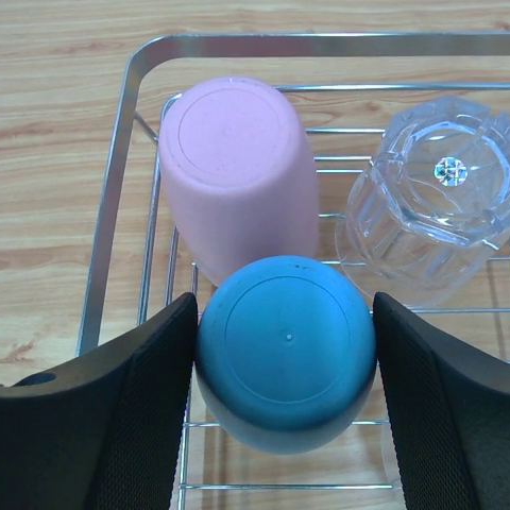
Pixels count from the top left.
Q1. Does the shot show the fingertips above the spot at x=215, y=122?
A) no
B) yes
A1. A) no

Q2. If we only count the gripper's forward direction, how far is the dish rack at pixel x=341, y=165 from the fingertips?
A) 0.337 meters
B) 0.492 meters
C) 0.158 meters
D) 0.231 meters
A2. C) 0.158 meters

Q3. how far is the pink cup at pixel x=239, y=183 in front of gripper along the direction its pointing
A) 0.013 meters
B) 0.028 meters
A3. B) 0.028 meters

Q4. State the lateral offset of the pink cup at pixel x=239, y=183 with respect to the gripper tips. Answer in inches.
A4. 0.6 inches left

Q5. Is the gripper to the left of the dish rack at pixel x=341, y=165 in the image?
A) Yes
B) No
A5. A) Yes

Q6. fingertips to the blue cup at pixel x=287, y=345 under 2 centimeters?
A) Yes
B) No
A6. B) No

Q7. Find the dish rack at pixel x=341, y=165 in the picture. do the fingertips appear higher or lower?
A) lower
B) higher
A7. A) lower

